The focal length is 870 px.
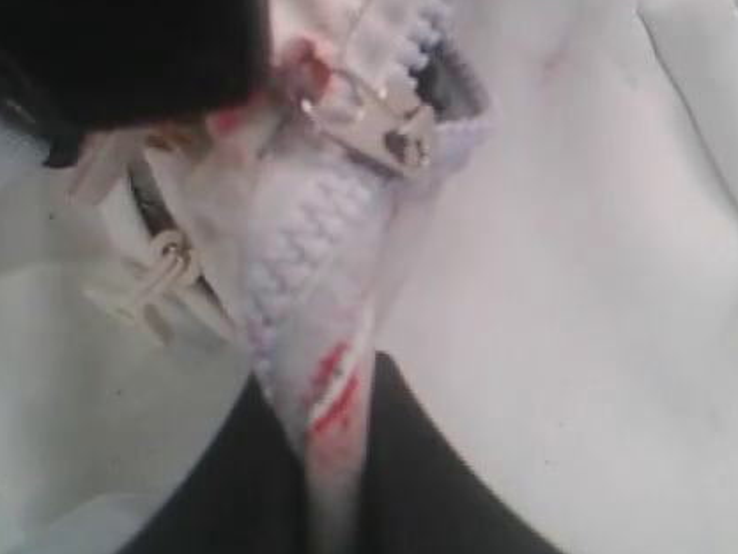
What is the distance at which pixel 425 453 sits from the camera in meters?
0.090

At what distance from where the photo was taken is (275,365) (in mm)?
103

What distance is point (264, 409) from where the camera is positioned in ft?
0.330

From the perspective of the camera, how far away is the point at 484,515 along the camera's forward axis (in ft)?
0.262

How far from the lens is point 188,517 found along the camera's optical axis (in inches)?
3.10

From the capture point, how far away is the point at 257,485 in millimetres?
85

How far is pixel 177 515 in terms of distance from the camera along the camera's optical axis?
79mm

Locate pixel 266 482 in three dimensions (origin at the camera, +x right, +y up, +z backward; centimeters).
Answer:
(-1.0, -2.0, -8.6)

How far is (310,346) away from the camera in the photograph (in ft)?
0.340

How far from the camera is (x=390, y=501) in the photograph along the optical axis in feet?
0.273
